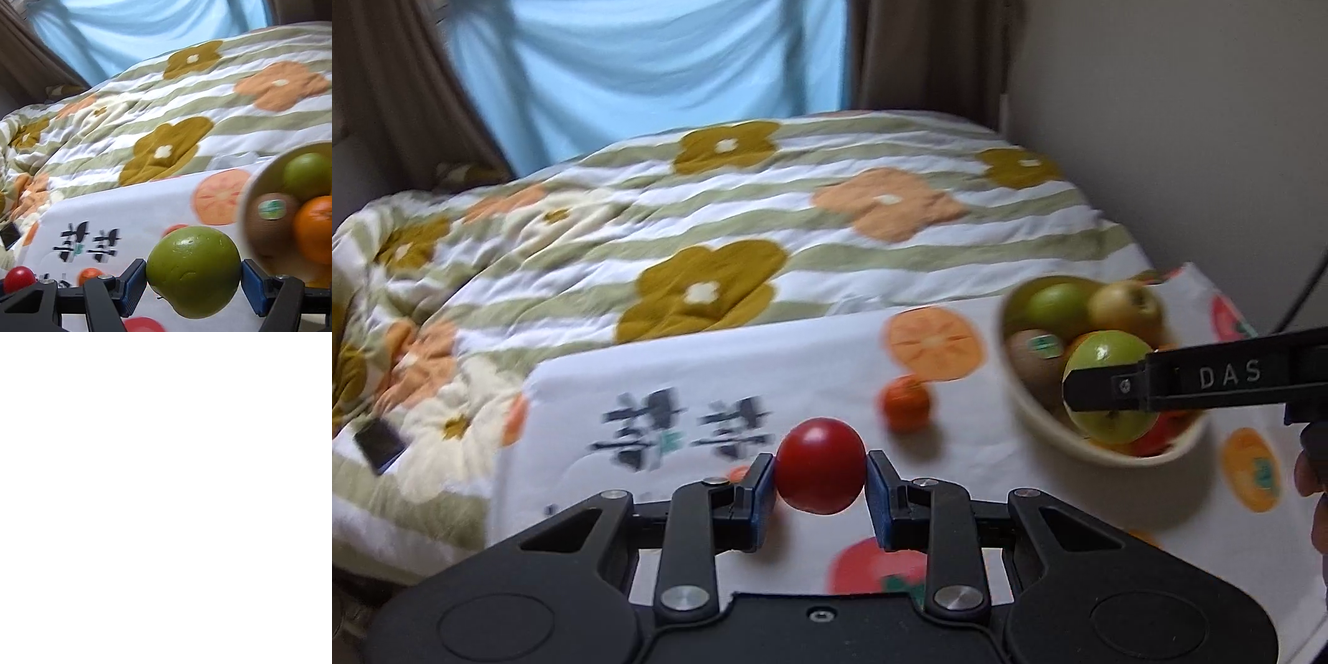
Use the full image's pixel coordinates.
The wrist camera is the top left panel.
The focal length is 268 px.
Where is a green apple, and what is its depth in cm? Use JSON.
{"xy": [193, 271], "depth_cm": 11.8}
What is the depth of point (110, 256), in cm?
33.1
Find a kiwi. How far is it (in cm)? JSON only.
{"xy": [270, 217], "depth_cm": 23.2}
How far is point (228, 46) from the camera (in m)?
0.964
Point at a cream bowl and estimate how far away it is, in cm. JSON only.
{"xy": [250, 192], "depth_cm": 26.9}
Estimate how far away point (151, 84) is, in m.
1.035
